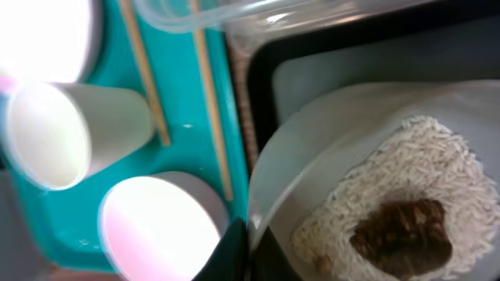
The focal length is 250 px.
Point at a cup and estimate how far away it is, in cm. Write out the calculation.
Location: (79, 125)
Edges: (78, 84), (78, 182)
Size in pixels = 182 - 84 = 98 px
True size ≈ 6.9 cm
Distance = focal length × true size / size in pixels = 250 × 6.9 / 98 = 17.6 cm
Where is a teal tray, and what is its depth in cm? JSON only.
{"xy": [59, 211], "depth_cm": 32.1}
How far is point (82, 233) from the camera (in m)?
0.316
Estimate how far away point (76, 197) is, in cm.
30.4
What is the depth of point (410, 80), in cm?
17.0
